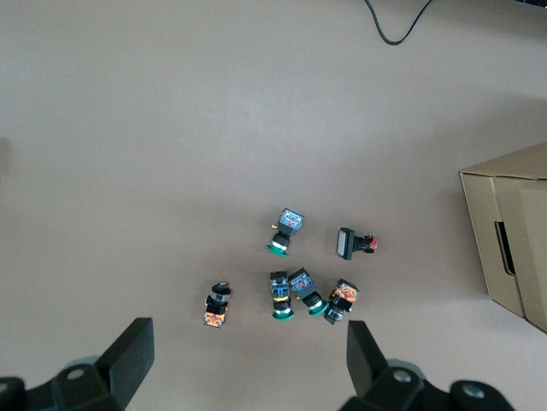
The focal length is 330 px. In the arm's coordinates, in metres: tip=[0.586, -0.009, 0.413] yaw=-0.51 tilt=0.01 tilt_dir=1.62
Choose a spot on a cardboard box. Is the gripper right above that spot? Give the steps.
Cardboard box: pixel (504, 187)
Where the gripper would land: (268, 215)
Offset right in the image ~ 0.329 m
Offset up in the image ~ 0.050 m
Image right, in the arm's axes = (cos(yaw), sin(yaw)) = (cos(-0.51), sin(-0.51)) = (0.873, -0.488)
Image up, in the arm's axes = (-sin(yaw), cos(yaw)) = (0.488, 0.873)
Move = offset right * image right + offset up * image up = 0.329 * (0.873, -0.488) + 0.050 * (0.488, 0.873) = (0.312, -0.117) m
Target = tip + move = (0.586, -0.009) + (0.312, -0.117) = (0.898, -0.126) m
Distance to move = sqrt(0.312**2 + (-0.117)**2) = 0.333 m
Lined up (within 0.02 m)? 0.333 >= 0.02, so no
